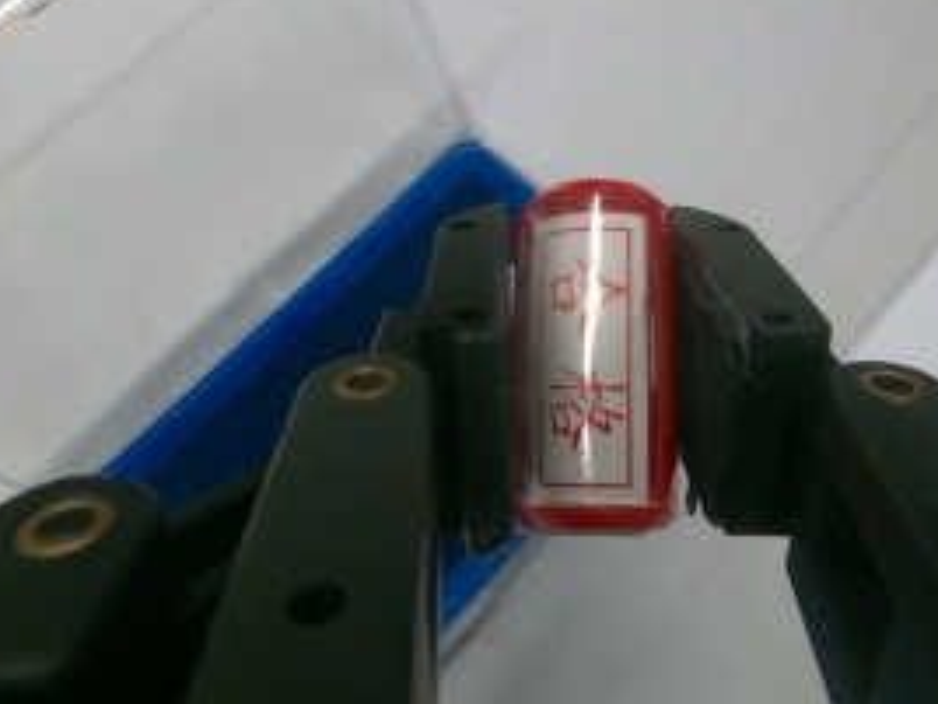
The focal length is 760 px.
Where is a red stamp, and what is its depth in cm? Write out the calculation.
Pixel: (593, 355)
Edge pixels: (595, 180), (595, 530)
Span in pixels = 530 − 180 = 350 px
Real span ≈ 4.8 cm
Distance = focal length × real span / span in pixels = 760 × 4.8 / 350 = 10.4 cm
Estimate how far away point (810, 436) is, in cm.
8.4
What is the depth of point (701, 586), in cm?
18.4
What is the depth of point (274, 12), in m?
0.232
